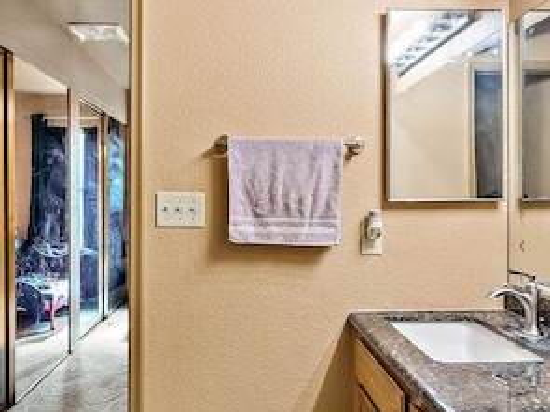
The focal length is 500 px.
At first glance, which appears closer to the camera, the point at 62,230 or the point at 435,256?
the point at 435,256

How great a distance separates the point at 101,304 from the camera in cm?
478

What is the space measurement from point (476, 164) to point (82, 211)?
3.26 metres

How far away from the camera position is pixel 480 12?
184cm

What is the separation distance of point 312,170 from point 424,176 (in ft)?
1.34

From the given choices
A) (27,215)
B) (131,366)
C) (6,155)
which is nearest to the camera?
(131,366)

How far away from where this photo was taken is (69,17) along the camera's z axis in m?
3.46

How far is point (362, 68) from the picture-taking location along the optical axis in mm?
1801

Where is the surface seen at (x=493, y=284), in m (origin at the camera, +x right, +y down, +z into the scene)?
(0.78, 0.28, 1.82)

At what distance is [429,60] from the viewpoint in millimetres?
1811

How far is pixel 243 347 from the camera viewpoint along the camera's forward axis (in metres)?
1.76

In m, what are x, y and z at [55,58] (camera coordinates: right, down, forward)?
(-1.55, -1.03, 3.48)

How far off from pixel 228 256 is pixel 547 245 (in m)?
1.04

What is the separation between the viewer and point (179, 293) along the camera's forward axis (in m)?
1.74

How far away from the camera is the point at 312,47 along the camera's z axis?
1787 mm

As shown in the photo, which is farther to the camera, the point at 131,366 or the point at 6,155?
the point at 6,155

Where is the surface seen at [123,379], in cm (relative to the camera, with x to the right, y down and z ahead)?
(-100, 115, 323)

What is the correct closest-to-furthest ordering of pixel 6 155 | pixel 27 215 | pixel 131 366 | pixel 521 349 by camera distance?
pixel 521 349 → pixel 131 366 → pixel 6 155 → pixel 27 215

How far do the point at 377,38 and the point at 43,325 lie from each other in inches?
136

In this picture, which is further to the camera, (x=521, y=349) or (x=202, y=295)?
(x=202, y=295)

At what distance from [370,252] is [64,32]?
10.0 feet

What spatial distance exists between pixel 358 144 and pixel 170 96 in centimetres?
68

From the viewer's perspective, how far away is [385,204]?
5.93 feet
